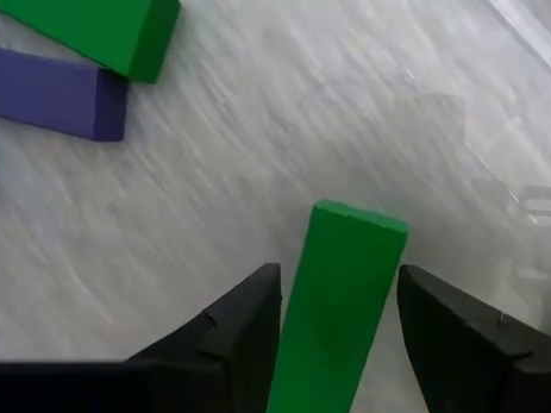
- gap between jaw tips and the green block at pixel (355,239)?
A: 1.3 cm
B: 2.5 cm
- A: 1.3 cm
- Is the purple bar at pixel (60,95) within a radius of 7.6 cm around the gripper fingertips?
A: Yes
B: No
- B: No
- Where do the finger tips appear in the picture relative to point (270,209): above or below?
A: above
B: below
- B: below
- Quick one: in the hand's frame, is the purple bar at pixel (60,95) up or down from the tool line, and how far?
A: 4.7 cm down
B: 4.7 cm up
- B: 4.7 cm up
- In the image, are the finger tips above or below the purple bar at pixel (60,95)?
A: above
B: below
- B: below
